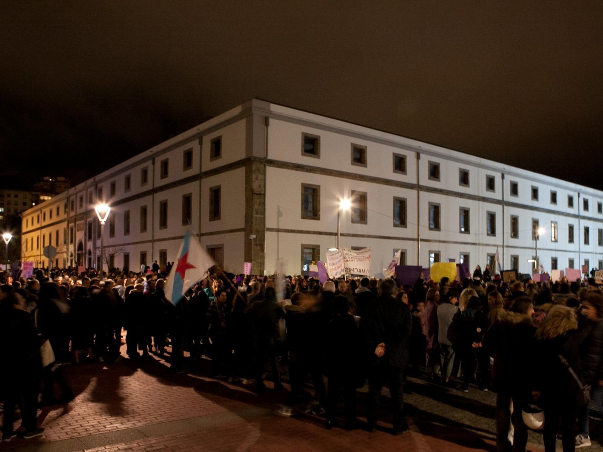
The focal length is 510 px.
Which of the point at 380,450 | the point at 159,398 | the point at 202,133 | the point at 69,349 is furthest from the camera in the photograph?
the point at 202,133

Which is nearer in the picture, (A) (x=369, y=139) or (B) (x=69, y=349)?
(B) (x=69, y=349)

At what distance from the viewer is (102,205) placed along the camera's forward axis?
2051 centimetres

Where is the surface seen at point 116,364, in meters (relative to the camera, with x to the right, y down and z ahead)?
(-4.14, 3.11, 11.68)

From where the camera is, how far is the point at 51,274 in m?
26.3

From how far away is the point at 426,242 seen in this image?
39867mm

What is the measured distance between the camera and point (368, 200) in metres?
36.1

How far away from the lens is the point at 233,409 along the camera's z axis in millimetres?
7818

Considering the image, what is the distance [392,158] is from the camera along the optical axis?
38.1 meters

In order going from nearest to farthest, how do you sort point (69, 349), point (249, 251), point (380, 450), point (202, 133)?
point (380, 450) < point (69, 349) < point (249, 251) < point (202, 133)

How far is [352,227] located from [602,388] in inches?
1136

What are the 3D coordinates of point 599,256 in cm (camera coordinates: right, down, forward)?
(3435, 345, 5834)

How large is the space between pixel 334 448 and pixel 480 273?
21.5 meters

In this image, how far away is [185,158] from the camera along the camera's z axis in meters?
38.1

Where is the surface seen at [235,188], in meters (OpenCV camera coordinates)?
(-4.05, -2.30, 31.89)

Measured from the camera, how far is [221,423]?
7104mm

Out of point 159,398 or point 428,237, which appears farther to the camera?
point 428,237

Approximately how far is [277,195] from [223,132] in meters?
5.97

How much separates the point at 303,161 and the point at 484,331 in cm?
2501

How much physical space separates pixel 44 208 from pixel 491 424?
78.1m

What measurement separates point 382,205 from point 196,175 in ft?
43.9

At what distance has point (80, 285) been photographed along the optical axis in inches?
492

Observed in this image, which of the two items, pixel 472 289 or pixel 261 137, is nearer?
pixel 472 289
